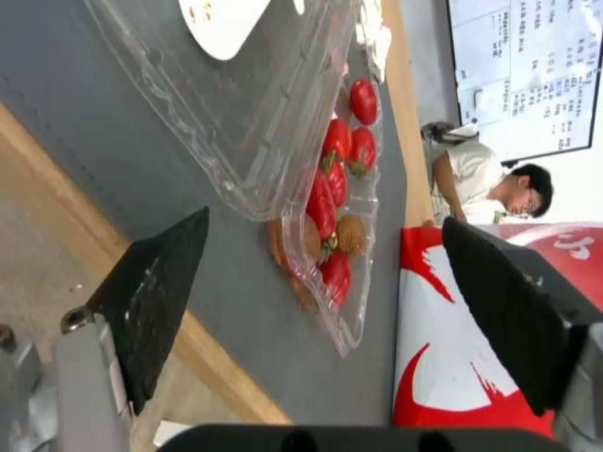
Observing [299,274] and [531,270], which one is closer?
[531,270]

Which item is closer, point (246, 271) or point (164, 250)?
point (164, 250)

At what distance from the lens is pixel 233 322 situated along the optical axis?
142 mm

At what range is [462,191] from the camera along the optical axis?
201.4cm

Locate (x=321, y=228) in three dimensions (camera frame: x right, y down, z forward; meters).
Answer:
(0.012, 0.000, 0.181)

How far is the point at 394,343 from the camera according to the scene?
38.3 cm

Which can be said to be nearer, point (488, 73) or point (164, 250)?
point (164, 250)

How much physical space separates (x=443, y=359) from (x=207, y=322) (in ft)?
0.93

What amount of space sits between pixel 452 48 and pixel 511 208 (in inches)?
50.89

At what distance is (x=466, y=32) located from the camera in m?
2.56

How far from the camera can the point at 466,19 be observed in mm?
2500

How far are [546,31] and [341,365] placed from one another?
3040 mm

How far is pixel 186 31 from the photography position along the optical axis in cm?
12.8

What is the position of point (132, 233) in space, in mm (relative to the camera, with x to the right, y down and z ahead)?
(-57, 1, 103)

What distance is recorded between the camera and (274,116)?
0.590ft

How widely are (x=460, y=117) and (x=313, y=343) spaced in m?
3.29

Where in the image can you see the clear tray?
(301, 189)

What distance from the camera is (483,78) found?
270.4 cm
